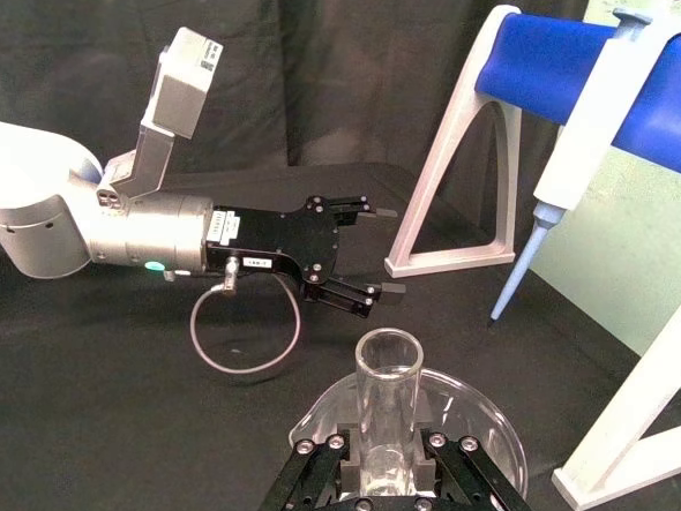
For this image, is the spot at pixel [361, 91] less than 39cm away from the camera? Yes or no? No.
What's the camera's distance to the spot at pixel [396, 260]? 50.8cm.
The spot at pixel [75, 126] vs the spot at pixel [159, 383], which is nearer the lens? The spot at pixel [159, 383].
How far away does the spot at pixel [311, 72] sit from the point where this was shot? 70.9cm.
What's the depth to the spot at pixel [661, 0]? 25.1cm.
